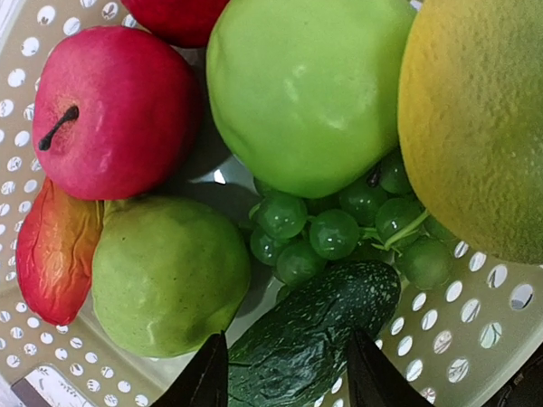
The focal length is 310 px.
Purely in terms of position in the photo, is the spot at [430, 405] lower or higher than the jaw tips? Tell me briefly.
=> In the photo, the spot at [430, 405] appears lower than the jaw tips.
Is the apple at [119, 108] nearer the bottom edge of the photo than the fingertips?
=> No.
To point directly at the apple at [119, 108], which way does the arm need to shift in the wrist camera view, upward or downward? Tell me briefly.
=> In the picture, up.
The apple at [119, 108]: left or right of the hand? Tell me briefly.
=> Easy: left.
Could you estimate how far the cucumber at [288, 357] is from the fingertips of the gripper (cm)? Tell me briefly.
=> Close to 1.0 centimetres.
